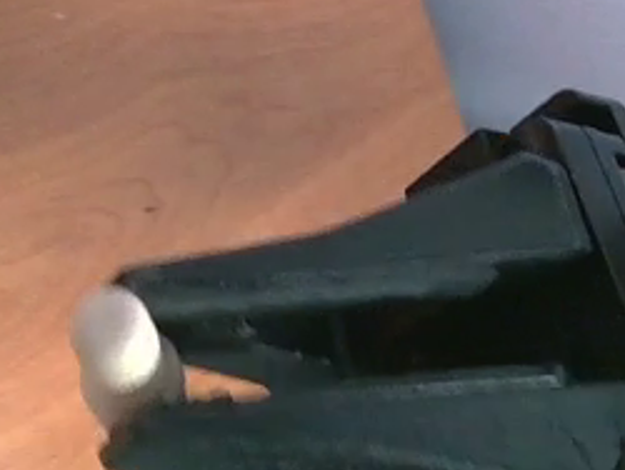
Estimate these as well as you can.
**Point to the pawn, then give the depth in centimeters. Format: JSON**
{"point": [123, 358], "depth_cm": 13.3}

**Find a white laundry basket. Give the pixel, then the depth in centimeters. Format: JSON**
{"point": null, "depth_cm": null}

